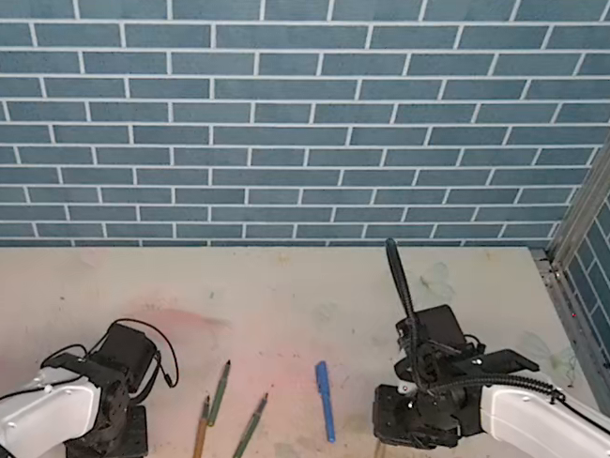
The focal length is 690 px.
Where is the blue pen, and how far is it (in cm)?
(324, 382), 105.6 cm
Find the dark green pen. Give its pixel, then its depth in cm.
(213, 412), 102.4 cm
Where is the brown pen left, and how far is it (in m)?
(204, 424), 1.005 m
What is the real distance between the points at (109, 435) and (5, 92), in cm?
55.3
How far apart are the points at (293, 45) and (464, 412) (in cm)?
57.1
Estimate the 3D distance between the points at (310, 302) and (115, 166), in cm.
39.1
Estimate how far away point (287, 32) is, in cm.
95.0
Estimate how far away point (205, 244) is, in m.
1.26
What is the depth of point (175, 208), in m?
1.20
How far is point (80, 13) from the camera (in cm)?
93.3
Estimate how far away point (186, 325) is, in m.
1.12
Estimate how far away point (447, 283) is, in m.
1.20
